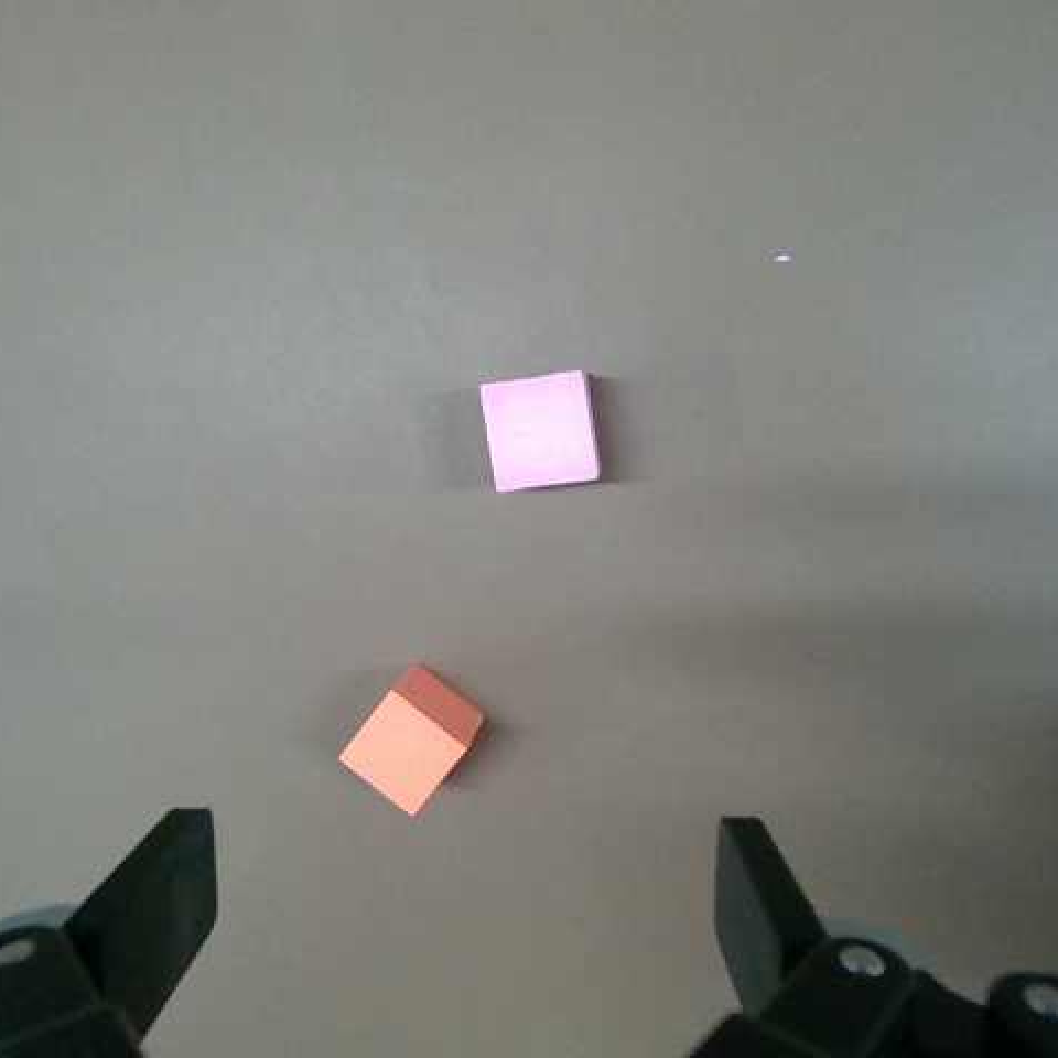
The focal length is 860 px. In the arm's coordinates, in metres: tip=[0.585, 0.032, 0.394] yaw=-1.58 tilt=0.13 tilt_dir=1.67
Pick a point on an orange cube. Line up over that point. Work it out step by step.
Orange cube: pixel (408, 743)
Where the gripper would land: (583, 570)
Gap right in the picture ≈ -0.105 m
Gap up in the picture ≈ -0.100 m
Picture right, in the arm's axes = (cos(yaw), sin(yaw)) = (cos(-1.58), sin(-1.58)) = (-0.009, -1.000)
Picture up, in the arm's axes = (-sin(yaw), cos(yaw)) = (1.000, -0.009)
Move = gap right × picture right + gap up × picture up = -0.105 × (-0.009, -1.000) + (-0.100) × (1.000, -0.009) = (-0.099, 0.106) m
Target = tip + move = (0.585, 0.032) + (-0.099, 0.106) = (0.486, 0.138) m
Distance to move = √((-0.099)² + 0.106²) = 0.145 m
Already lined up (within 0.02 m)? 0.145 ≥ 0.02, so no
